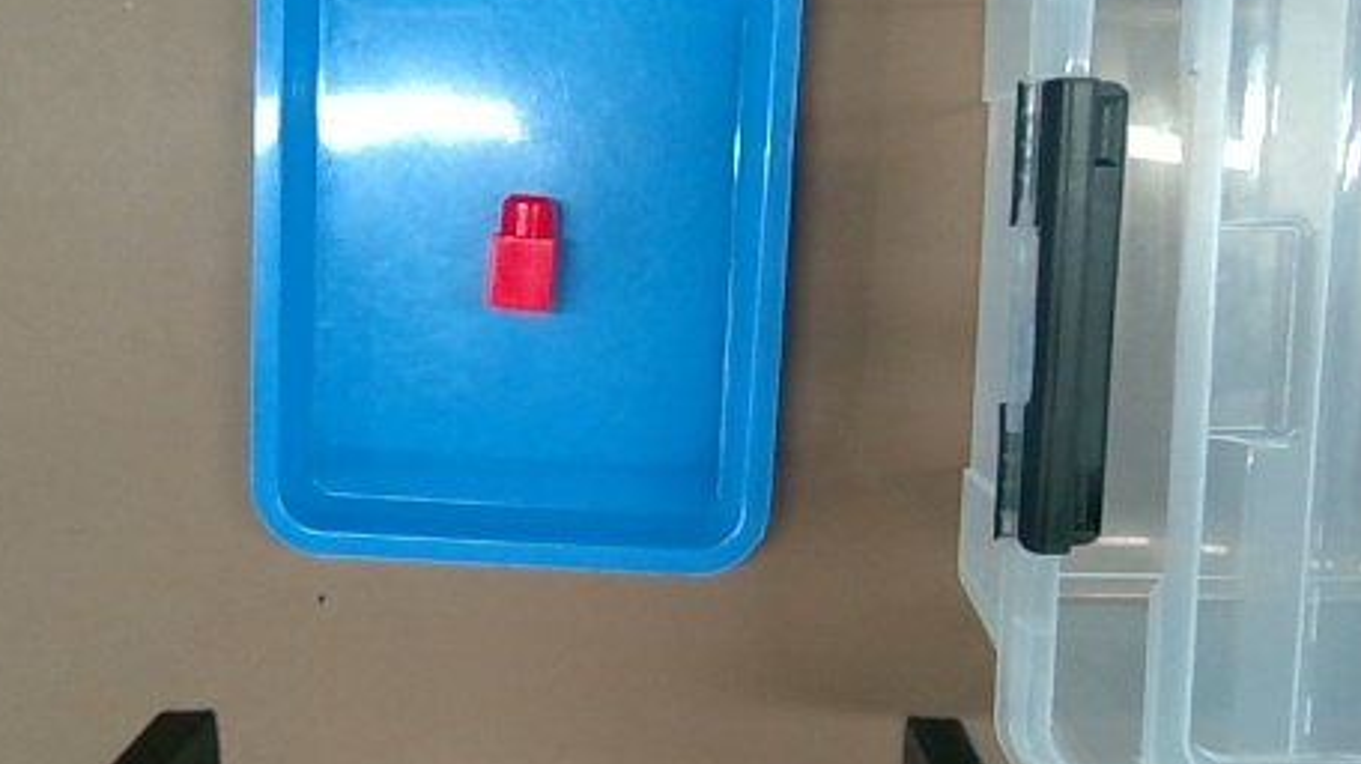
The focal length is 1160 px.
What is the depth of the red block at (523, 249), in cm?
57.0
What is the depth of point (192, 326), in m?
0.600
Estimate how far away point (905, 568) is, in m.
0.614
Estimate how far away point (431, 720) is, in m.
0.625
